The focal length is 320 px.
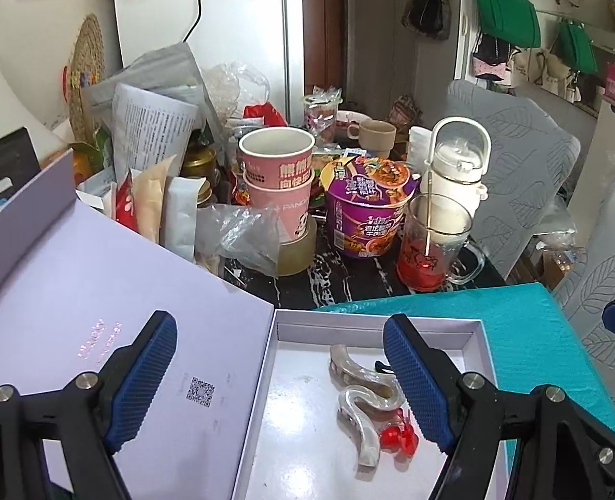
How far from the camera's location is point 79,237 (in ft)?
0.72

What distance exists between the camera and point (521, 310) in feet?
1.18

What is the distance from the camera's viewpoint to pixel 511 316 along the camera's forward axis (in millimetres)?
355

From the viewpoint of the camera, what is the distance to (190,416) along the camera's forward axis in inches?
7.68

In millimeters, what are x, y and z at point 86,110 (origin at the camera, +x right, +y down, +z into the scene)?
(-342, -215, 372)

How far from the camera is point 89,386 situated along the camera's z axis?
0.06 metres

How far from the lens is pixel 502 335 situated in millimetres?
338

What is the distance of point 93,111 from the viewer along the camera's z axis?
37.6 cm

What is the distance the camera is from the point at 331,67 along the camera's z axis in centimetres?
332.6

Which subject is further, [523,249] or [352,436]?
[523,249]

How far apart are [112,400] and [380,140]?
0.70 metres

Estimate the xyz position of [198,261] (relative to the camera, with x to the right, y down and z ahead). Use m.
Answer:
(-0.118, 0.013, 0.331)

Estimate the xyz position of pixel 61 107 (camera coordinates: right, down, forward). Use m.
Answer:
(-0.498, -0.287, 0.456)

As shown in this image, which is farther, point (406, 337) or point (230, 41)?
point (230, 41)

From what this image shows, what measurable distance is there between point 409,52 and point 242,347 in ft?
8.60

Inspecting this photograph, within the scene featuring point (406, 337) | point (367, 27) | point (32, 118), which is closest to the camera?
point (406, 337)

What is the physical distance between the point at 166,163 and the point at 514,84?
2052 mm

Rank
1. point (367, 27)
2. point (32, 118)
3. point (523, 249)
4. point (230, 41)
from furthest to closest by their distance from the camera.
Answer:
point (367, 27)
point (230, 41)
point (523, 249)
point (32, 118)

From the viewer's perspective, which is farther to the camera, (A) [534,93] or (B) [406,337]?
(A) [534,93]

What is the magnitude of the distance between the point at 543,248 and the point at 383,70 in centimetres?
225.6

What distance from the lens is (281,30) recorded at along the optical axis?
695mm

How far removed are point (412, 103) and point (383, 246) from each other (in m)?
2.13
